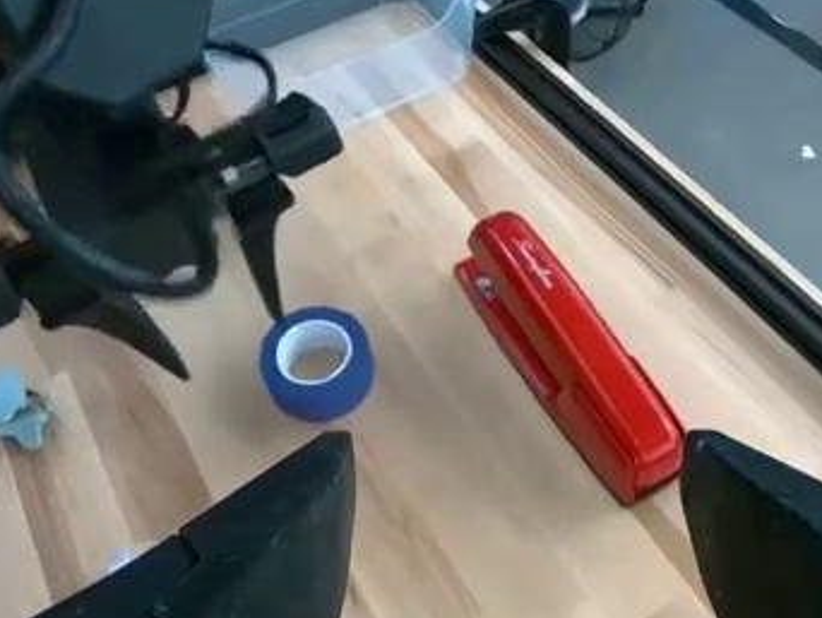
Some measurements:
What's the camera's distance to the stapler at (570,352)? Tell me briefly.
In camera coordinates, the stapler at (570,352) has a depth of 39.3 centimeters.

